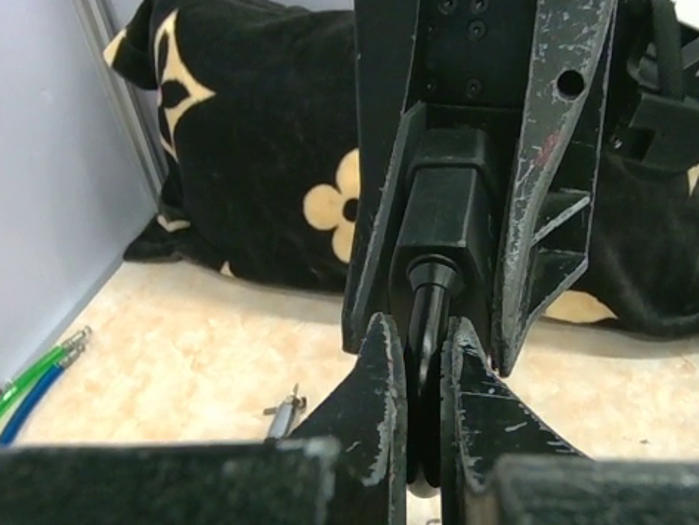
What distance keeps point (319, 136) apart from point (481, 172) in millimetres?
479

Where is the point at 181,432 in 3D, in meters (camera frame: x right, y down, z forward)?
(-0.154, 0.157, 0.617)

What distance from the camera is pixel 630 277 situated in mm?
574

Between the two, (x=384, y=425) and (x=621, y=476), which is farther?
(x=384, y=425)

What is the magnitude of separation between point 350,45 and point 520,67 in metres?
0.461

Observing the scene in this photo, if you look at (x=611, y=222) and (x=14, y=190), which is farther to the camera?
(x=14, y=190)

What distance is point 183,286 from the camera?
79.6 cm

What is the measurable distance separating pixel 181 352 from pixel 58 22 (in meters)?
0.405

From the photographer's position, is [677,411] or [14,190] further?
[14,190]

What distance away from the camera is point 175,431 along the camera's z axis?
0.618 metres

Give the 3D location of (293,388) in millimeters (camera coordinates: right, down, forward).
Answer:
(-53, 122, 638)

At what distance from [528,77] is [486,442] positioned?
12.8 centimetres

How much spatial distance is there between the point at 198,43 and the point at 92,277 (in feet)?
1.112

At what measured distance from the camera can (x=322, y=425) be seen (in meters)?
0.087

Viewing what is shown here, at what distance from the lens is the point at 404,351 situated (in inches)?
5.29

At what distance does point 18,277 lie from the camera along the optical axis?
73.9cm

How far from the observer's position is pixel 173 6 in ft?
2.240

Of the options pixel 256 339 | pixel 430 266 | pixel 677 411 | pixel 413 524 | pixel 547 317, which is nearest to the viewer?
pixel 430 266

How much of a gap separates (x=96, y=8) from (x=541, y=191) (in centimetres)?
78.0

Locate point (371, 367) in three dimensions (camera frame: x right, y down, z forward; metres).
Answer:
(0.004, 0.018, 0.110)

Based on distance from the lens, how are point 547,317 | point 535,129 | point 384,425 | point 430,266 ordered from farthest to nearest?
point 547,317 → point 535,129 → point 430,266 → point 384,425

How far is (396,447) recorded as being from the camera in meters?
0.096

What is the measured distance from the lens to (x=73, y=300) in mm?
808
